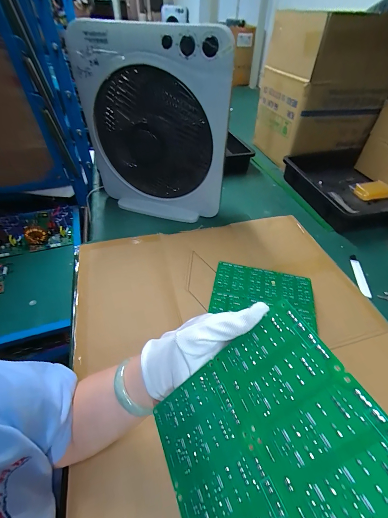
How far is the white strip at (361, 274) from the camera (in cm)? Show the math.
Edge pixels: (352, 255), (368, 298)
Actual size ≈ 11.6 cm
Apparent size = √((368 - 352)² + (298 - 255)²) = 46 px
Focal length ≈ 250 px
Distance = focal length · actual size / apparent size = 250 · 11.6 / 46 = 63.0 cm
